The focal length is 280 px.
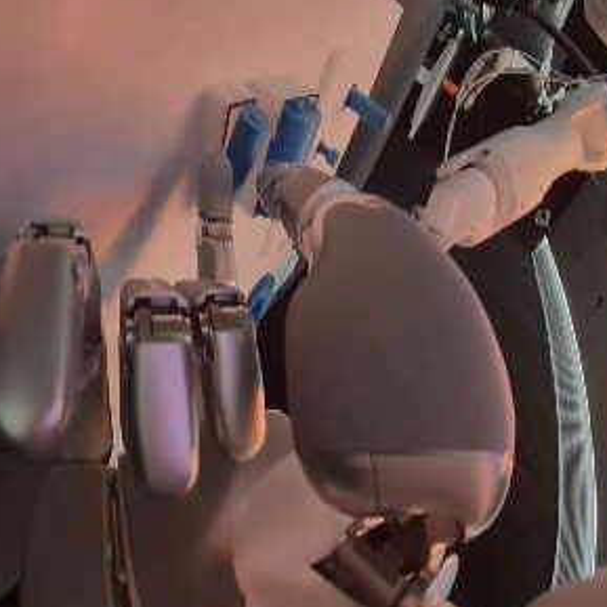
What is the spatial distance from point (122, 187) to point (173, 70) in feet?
0.14

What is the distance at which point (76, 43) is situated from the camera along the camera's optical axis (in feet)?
0.15

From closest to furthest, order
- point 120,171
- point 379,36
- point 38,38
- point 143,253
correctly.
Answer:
1. point 38,38
2. point 120,171
3. point 143,253
4. point 379,36

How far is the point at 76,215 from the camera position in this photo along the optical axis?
7.9 cm

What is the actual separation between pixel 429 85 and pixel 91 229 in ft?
5.84

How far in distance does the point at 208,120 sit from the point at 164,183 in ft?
0.10

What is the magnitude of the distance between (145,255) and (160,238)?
1.1cm

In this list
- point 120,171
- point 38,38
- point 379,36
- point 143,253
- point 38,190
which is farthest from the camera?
point 379,36

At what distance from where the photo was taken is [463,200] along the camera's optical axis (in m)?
0.40

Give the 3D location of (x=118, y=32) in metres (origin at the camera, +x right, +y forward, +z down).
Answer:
(-0.054, 0.055, -0.064)

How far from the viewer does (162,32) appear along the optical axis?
68 millimetres

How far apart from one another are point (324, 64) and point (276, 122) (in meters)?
0.08

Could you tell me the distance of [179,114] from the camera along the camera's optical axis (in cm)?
9.6

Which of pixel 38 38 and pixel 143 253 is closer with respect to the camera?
pixel 38 38

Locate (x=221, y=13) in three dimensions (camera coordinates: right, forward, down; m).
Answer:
(-0.029, 0.082, -0.089)

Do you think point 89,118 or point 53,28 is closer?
point 53,28

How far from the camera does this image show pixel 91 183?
78 mm

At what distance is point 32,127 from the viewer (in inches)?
1.91

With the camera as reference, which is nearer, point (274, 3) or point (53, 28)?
point (53, 28)

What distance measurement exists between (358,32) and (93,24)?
0.21m

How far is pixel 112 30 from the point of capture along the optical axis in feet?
0.17

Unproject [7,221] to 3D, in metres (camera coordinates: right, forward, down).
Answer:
(-0.091, 0.055, -0.017)

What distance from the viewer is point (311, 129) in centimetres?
13.8
